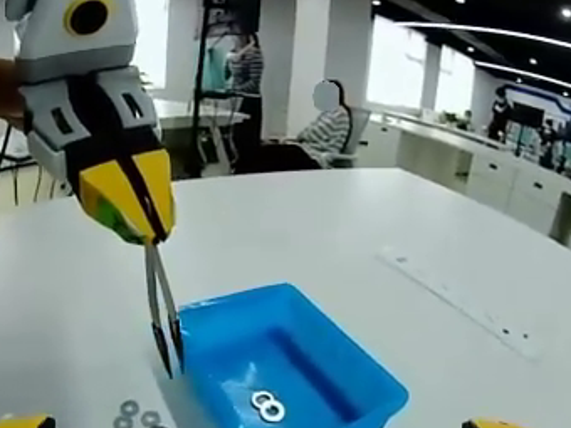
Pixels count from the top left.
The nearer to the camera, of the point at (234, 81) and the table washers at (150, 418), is the table washers at (150, 418).
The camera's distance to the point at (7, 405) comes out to 0.19 m.
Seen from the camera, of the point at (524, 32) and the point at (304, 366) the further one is the point at (524, 32).
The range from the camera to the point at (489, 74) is 5.79 m.
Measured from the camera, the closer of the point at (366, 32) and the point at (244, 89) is the point at (244, 89).
